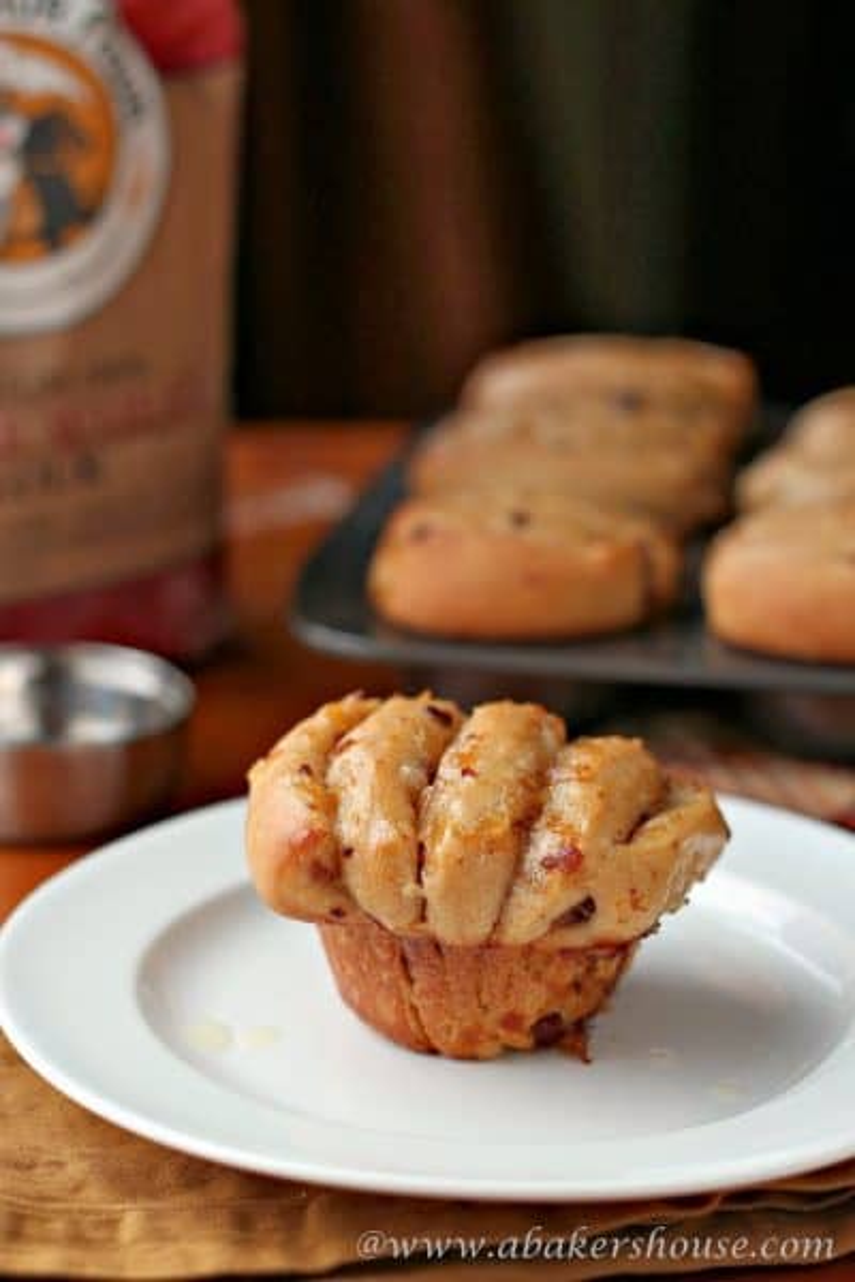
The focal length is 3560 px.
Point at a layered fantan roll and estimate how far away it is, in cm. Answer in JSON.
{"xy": [473, 866], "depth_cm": 71.2}
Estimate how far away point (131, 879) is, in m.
0.820
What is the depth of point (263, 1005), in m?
0.775
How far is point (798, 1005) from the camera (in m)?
0.769
